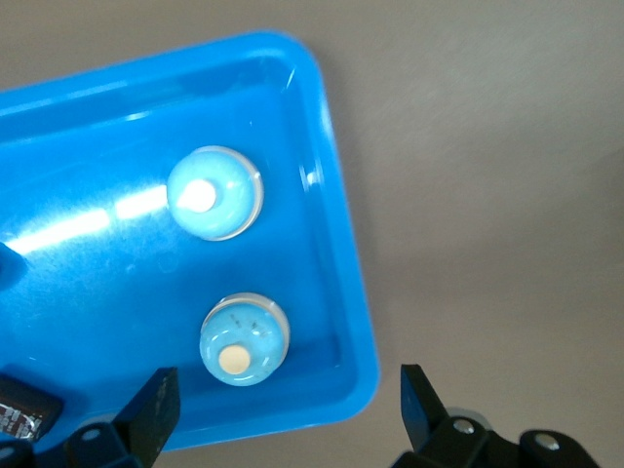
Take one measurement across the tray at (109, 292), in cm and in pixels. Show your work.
Physical size: about 26.3 cm
Opposite edges: (130, 62), (203, 443)
Size in pixels = sqrt((203 - 130)^2 + (443 - 62)^2) = 388 px
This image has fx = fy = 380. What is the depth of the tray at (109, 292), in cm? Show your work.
Distance from the camera = focal length * physical size / size in pixels = 380 * 26.3 / 388 = 25.8 cm
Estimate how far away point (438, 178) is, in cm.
27.0
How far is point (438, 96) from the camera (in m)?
0.262
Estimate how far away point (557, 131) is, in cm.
26.3
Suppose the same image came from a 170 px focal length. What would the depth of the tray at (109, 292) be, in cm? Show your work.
Distance from the camera = focal length * physical size / size in pixels = 170 * 26.3 / 388 = 11.5 cm
